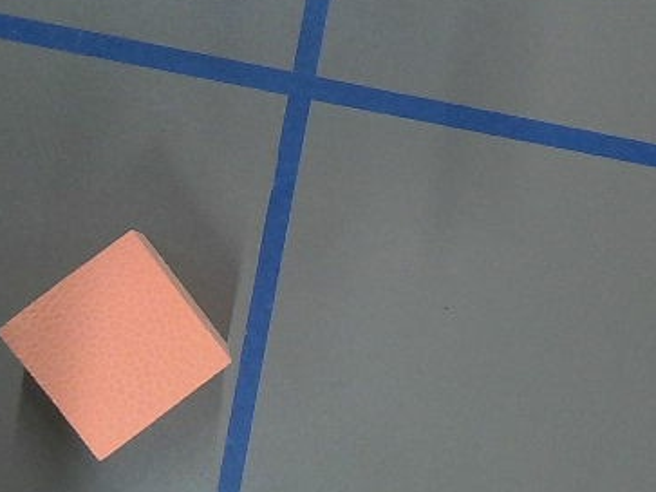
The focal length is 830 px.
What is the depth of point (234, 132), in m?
0.358
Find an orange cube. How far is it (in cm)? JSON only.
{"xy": [116, 342], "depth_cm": 30.0}
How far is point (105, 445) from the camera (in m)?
0.302
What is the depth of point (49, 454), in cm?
36.2
